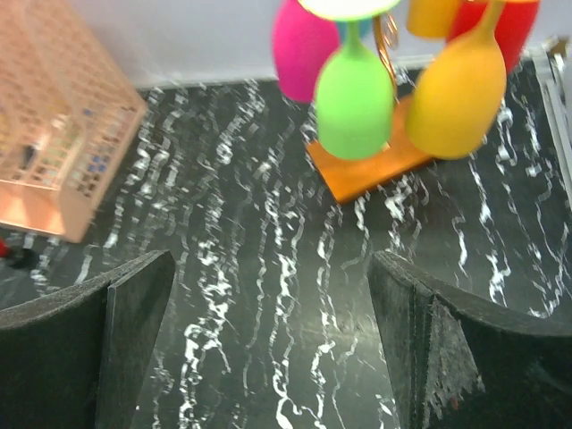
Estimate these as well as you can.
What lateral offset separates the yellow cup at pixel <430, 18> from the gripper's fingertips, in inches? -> Right by 7.1 inches.
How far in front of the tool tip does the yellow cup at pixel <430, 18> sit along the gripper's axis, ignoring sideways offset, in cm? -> About 35.0 centimetres.
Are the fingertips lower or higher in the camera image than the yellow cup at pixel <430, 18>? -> Lower.
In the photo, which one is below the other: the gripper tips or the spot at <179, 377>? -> The spot at <179, 377>.
